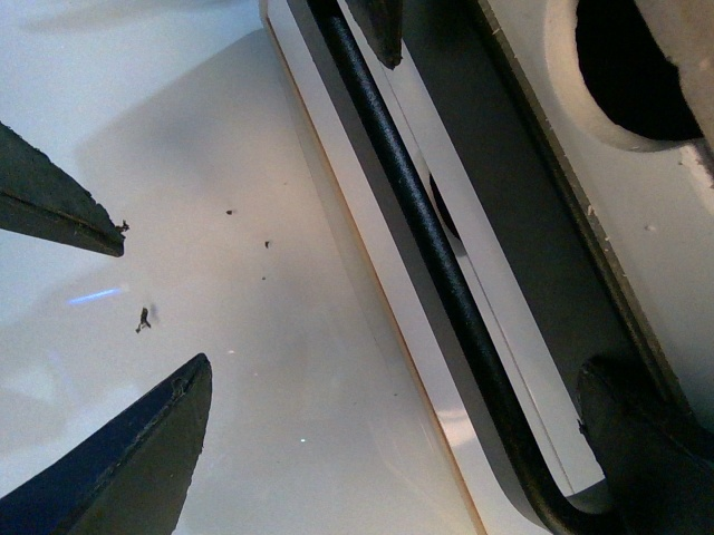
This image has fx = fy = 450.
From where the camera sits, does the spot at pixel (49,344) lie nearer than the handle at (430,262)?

no

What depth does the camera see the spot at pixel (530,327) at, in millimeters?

Estimated at 123 mm.

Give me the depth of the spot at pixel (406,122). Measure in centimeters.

Its depth is about 14.1 cm.

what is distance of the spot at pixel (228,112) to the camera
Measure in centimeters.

Roughly 26.8 cm from the viewpoint.

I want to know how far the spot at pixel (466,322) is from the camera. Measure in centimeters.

Approximately 9.0 cm.

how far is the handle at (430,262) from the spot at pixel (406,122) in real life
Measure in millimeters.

Just about 68 mm.

